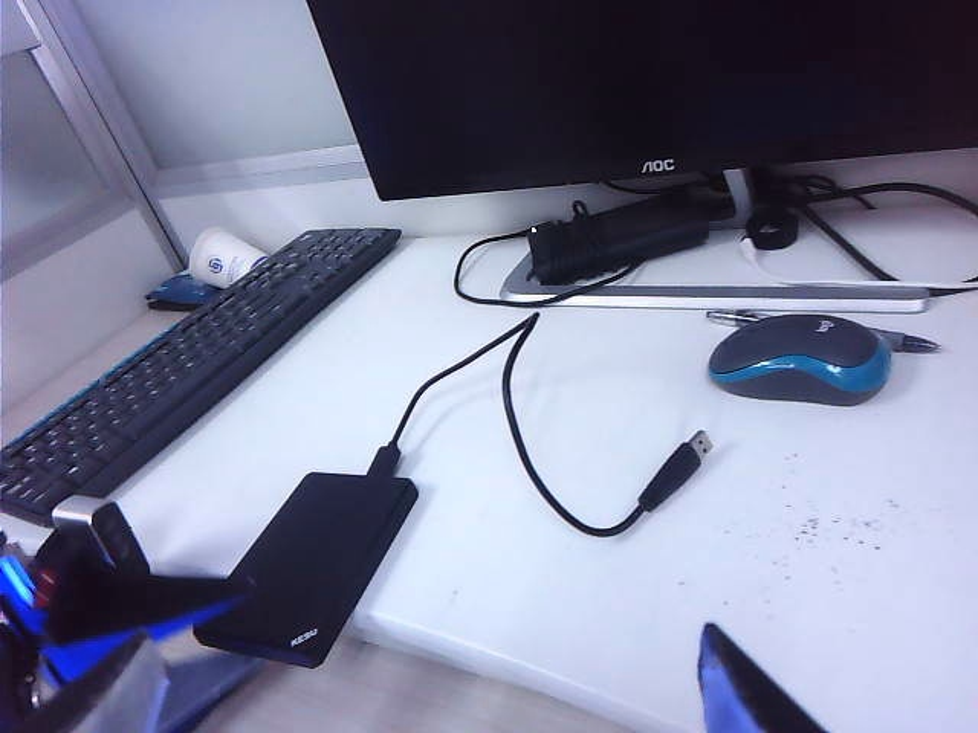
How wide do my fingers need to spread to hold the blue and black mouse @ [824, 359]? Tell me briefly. Best guess: 5.2cm.
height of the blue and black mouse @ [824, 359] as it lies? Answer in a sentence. Its top is 3.4cm up.
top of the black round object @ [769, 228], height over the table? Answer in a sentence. It reaches 1.7cm.
